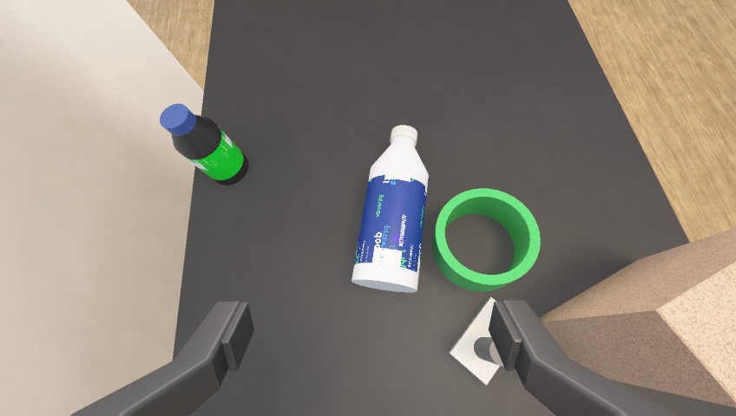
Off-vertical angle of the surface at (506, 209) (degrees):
0
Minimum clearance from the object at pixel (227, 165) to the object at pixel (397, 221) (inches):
6.5
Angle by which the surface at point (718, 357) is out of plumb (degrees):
90
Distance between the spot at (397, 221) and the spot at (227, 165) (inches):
8.6
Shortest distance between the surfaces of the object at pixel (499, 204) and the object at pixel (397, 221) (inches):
0.4
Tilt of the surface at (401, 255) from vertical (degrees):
62
